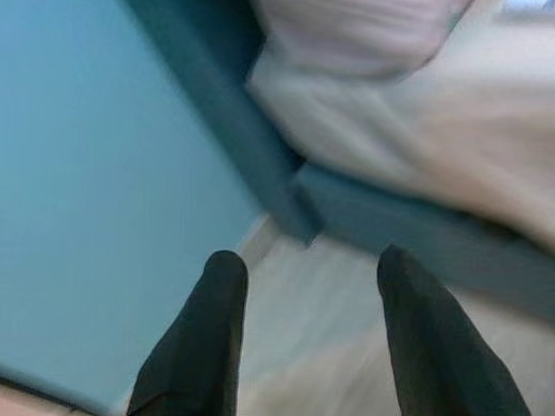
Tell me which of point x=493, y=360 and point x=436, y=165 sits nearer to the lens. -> Point x=493, y=360
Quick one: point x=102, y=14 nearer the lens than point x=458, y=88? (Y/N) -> N
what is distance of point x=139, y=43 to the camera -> 21.7 inches
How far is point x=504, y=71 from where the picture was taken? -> 13.2 inches
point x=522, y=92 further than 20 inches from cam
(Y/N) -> N
